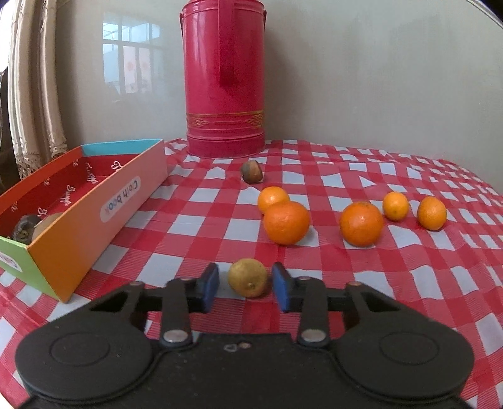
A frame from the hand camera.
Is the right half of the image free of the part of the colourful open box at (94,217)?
yes

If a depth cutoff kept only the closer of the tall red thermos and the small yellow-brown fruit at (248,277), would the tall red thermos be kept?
no

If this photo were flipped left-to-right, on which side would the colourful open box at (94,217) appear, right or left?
right

